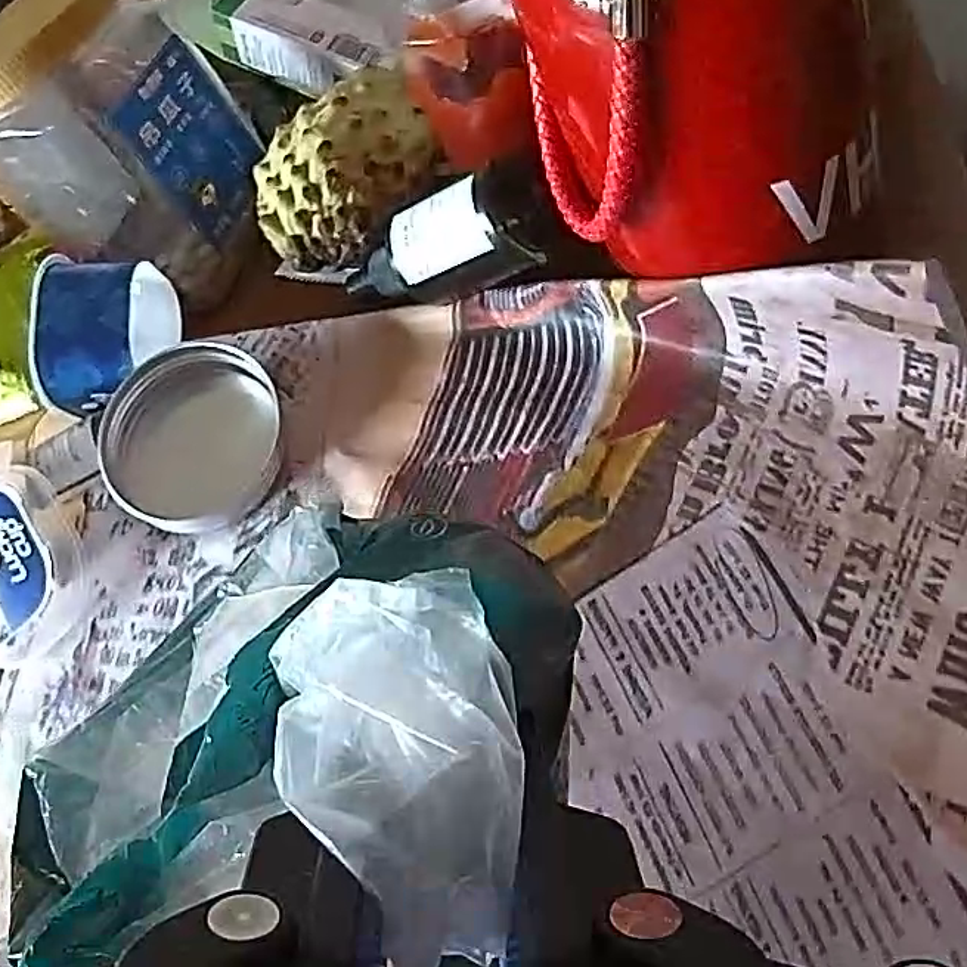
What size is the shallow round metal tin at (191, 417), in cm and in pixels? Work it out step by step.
Actual size ≈ 7.5 cm
Opposite edges: (191, 343), (191, 532)
Size in pixels = 532 − 343 = 189 px
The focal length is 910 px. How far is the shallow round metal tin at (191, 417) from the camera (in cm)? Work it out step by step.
Depth = focal length × actual size / size in pixels = 910 × 7.5 / 189 = 36.1 cm
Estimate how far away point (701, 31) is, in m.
0.186
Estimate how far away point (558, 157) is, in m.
0.269
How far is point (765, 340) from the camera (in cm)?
26.3
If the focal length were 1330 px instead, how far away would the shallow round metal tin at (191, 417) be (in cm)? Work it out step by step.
Depth = focal length × actual size / size in pixels = 1330 × 7.5 / 189 = 52.8 cm
